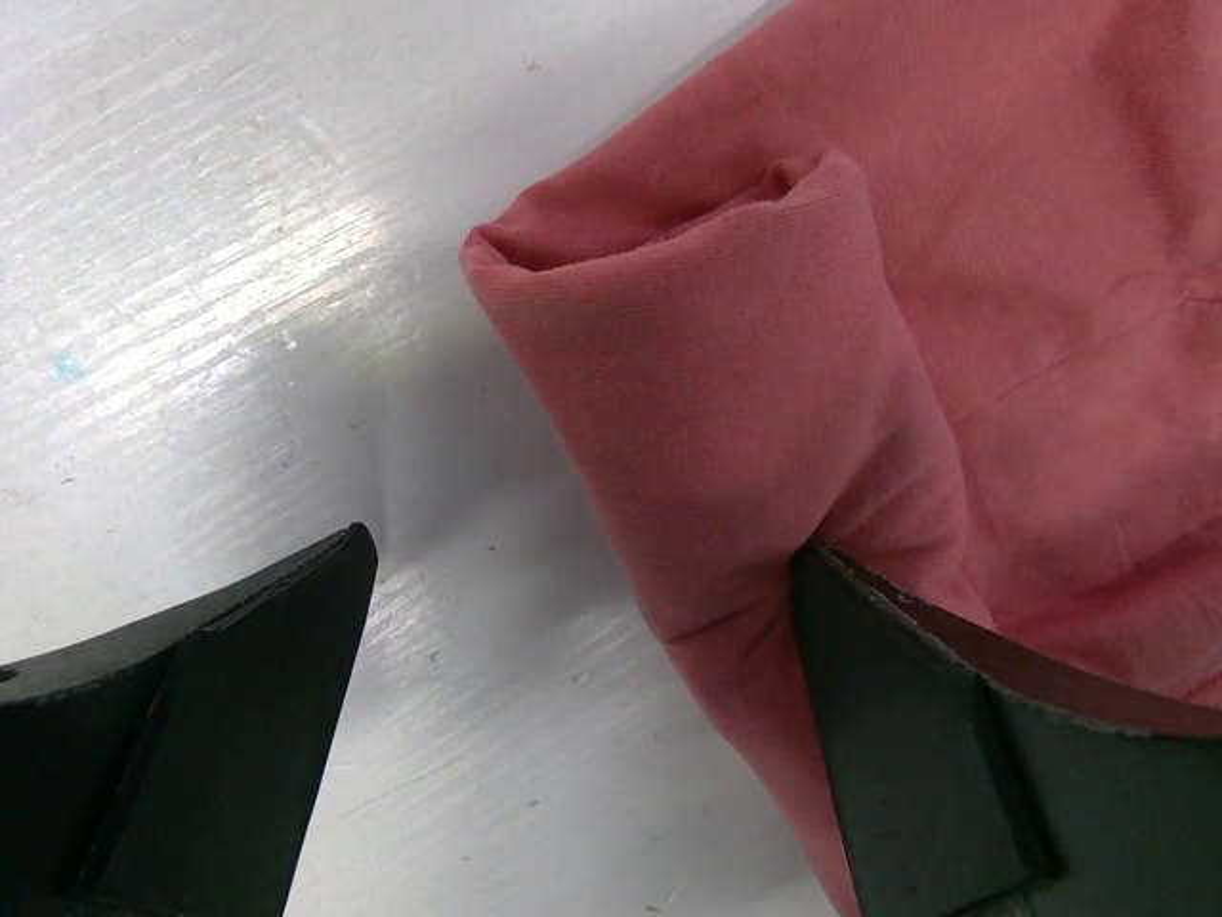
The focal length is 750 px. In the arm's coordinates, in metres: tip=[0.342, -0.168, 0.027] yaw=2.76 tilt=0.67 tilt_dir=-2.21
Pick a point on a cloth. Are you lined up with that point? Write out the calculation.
Cloth: at (875, 297)
Where the gripper would land if lowered straight down: (566, 523)
Gap right in the picture ~ 0.051 m
Gap up in the picture ~ 0.050 m
Picture right, in the arm's axes = (cos(yaw), sin(yaw)) = (cos(2.76), sin(2.76)) = (-0.928, 0.372)
Picture up, in the arm's axes = (-sin(yaw), cos(yaw)) = (-0.372, -0.928)
Move = gap right * picture right + gap up * picture up = 0.051 * (-0.928, 0.372) + 0.050 * (-0.372, -0.928) = (-0.066, -0.027) m
New position = tip + move = (0.342, -0.168) + (-0.066, -0.027) = (0.276, -0.195) m
Distance to move = sqrt((-0.066)**2 + (-0.027)**2) = 0.071 m
Lined up (within 0.02 m)? 0.071 >= 0.02, so no
